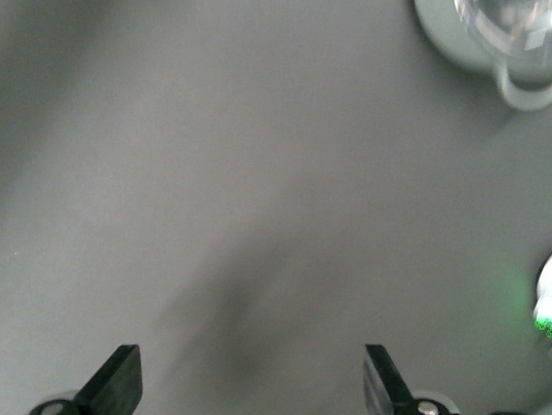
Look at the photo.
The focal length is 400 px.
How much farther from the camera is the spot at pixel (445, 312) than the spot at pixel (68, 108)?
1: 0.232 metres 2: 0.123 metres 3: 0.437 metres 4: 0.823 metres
2
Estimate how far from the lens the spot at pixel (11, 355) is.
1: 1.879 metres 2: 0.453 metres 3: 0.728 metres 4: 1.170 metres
3
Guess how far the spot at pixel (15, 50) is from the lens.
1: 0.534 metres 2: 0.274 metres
1
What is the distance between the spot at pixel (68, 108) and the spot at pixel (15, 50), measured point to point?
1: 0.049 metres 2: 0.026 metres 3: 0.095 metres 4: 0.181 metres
3
